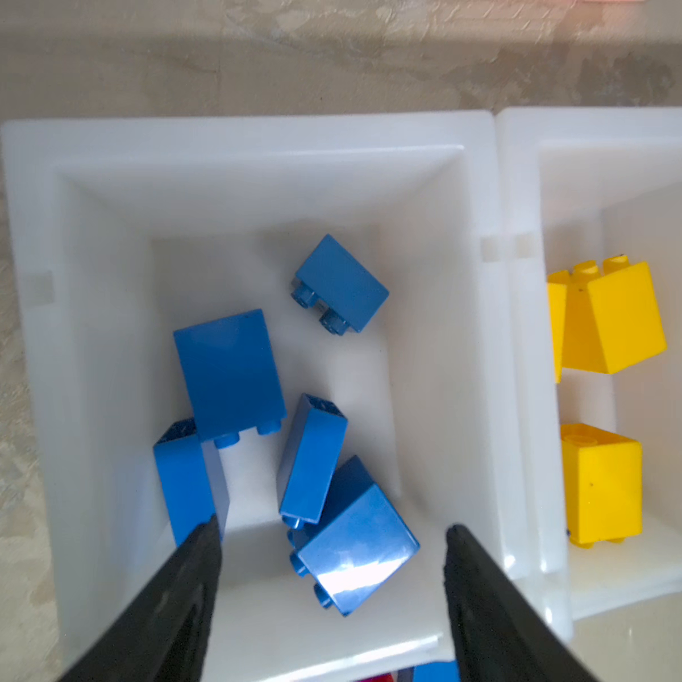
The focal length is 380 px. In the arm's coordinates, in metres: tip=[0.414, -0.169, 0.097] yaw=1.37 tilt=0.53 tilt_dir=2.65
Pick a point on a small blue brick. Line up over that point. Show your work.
Small blue brick: pixel (316, 434)
Going straight down, the gripper lands at: (309, 481)
Error right in the picture ≈ 0.003 m
Error up in the picture ≈ 0.017 m
Picture right, in the arm's axes = (cos(yaw), sin(yaw)) = (cos(1.37), sin(1.37)) = (0.199, 0.980)
Picture up, in the arm's axes = (-sin(yaw), cos(yaw)) = (-0.980, 0.199)
Move = error right × picture right + error up × picture up = 0.003 × (0.199, 0.980) + 0.017 × (-0.980, 0.199) = (-0.016, 0.006) m
Target = tip + move = (0.414, -0.169) + (-0.016, 0.006) = (0.398, -0.163) m
Distance to move = √((-0.016)² + 0.006²) = 0.017 m
Lined up before the move (within 0.02 m)? 0.017 < 0.02, so yes
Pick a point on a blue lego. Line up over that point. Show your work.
Blue lego: pixel (336, 280)
Going straight down, the gripper lands at: (309, 481)
Error right in the picture ≈ 0.010 m
Error up in the picture ≈ 0.070 m
Picture right, in the arm's axes = (cos(yaw), sin(yaw)) = (cos(1.37), sin(1.37)) = (0.199, 0.980)
Picture up, in the arm's axes = (-sin(yaw), cos(yaw)) = (-0.980, 0.199)
Move = error right × picture right + error up × picture up = 0.010 × (0.199, 0.980) + 0.070 × (-0.980, 0.199) = (-0.067, 0.024) m
Target = tip + move = (0.414, -0.169) + (-0.067, 0.024) = (0.347, -0.145) m
Distance to move = √((-0.067)² + 0.024²) = 0.071 m
Lined up before the move (within 0.02 m)? 0.071 ≥ 0.02, so no
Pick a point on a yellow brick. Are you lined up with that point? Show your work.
Yellow brick: pixel (601, 456)
Going straight down, the gripper lands at: (309, 481)
Error right in the picture ≈ 0.125 m
Error up in the picture ≈ 0.003 m
Picture right, in the arm's axes = (cos(yaw), sin(yaw)) = (cos(1.37), sin(1.37)) = (0.199, 0.980)
Picture up, in the arm's axes = (-sin(yaw), cos(yaw)) = (-0.980, 0.199)
Move = error right × picture right + error up × picture up = 0.125 × (0.199, 0.980) + 0.003 × (-0.980, 0.199) = (0.022, 0.123) m
Target = tip + move = (0.414, -0.169) + (0.022, 0.123) = (0.436, -0.046) m
Distance to move = √(0.022² + 0.123²) = 0.125 m
Lined up (within 0.02 m)? 0.125 ≥ 0.02, so no
